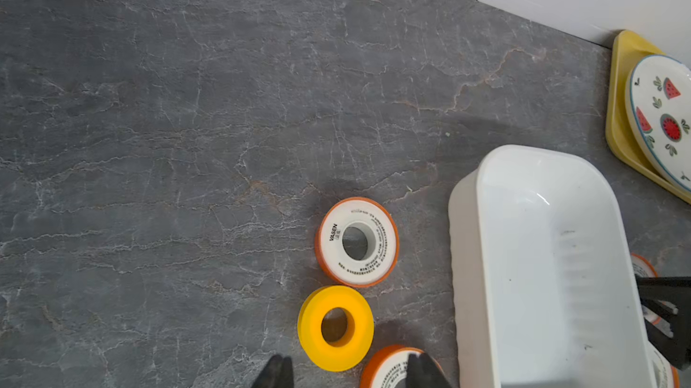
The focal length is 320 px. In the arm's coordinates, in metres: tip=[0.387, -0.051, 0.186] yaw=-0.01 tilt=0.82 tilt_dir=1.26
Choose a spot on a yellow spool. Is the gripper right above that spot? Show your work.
Yellow spool: at (334, 356)
Going straight down, the gripper lands at: (283, 321)
Offset right in the picture ≈ 0.037 m
Offset up in the picture ≈ -0.022 m
Picture right, in the arm's axes = (cos(yaw), sin(yaw)) = (cos(-0.01), sin(-0.01)) = (1.000, -0.010)
Picture up, in the arm's axes = (-sin(yaw), cos(yaw)) = (0.010, 1.000)
Move = offset right * picture right + offset up * picture up = 0.037 * (1.000, -0.010) + (-0.022) * (0.010, 1.000) = (0.037, -0.022) m
New position = tip + move = (0.387, -0.051) + (0.037, -0.022) = (0.424, -0.073) m
Length of the move = sqrt(0.037^2 + (-0.022)^2) = 0.043 m
Lined up (within 0.02 m)? 0.043 >= 0.02, so no
